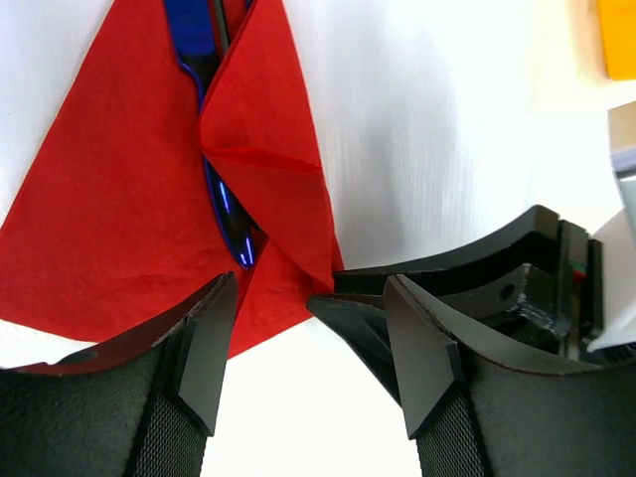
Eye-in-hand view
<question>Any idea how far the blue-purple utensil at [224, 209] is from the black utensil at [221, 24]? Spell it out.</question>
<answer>Nine centimetres</answer>
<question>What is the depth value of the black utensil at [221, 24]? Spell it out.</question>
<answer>Eighteen centimetres</answer>
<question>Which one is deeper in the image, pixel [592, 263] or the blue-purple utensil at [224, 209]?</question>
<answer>The blue-purple utensil at [224, 209]</answer>
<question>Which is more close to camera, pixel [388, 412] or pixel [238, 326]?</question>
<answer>Pixel [238, 326]</answer>
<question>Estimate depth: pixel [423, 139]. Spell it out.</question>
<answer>Twenty-four centimetres</answer>
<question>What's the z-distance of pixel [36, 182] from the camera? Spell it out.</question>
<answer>Seventeen centimetres</answer>
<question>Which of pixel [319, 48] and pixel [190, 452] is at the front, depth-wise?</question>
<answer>Pixel [190, 452]</answer>
